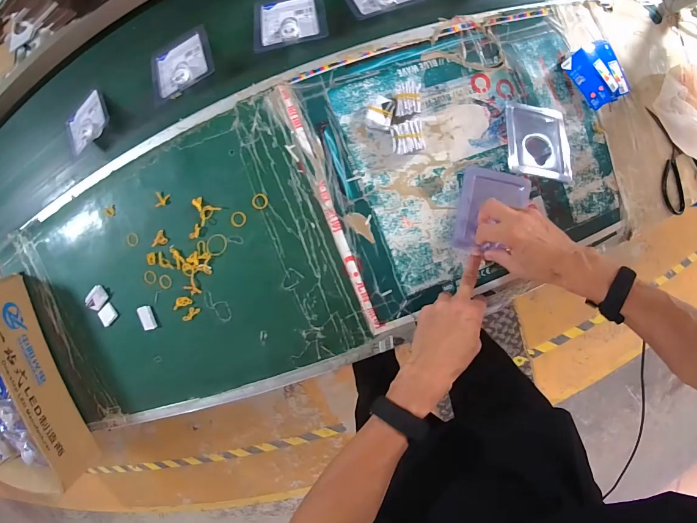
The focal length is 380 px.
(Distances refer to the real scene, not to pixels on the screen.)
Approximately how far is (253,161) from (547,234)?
1.268 feet

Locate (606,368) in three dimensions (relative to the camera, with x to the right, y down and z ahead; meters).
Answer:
(1.199, 0.531, 1.411)

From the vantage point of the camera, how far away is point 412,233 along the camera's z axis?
50.4cm

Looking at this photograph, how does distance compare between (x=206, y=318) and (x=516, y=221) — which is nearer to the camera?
(x=516, y=221)

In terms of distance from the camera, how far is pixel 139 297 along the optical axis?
52.4 centimetres

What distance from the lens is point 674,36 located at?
0.408m

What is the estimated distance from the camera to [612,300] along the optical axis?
334mm

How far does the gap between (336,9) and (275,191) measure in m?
0.276

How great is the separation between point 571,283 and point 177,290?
530 mm

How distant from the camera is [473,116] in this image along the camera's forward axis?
18.57 inches

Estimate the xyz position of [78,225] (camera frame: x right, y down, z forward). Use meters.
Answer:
(-0.449, -0.051, 0.503)

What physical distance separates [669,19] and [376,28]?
1.915 feet

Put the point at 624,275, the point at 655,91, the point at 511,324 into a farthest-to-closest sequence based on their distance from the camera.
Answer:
the point at 511,324 > the point at 655,91 > the point at 624,275

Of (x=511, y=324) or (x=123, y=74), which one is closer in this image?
(x=123, y=74)

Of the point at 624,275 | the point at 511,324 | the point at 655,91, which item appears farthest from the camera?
the point at 511,324

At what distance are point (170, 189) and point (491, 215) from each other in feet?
1.449

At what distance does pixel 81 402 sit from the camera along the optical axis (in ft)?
1.845

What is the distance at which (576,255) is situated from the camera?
36.6cm

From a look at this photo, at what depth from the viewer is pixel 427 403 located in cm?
37.8

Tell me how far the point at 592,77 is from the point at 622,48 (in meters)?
0.132

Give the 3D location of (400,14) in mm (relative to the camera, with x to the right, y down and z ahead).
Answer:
(69, -353, 451)

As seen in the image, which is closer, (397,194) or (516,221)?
(516,221)

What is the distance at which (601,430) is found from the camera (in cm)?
154.0
